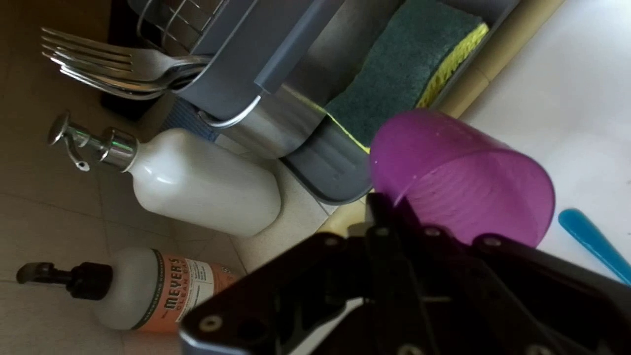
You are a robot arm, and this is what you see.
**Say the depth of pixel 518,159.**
Around 16.8 centimetres

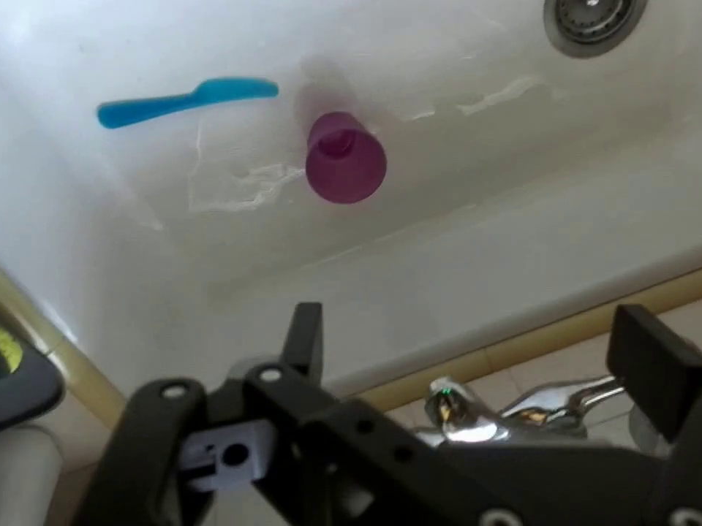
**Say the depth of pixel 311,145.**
Around 52.3 centimetres

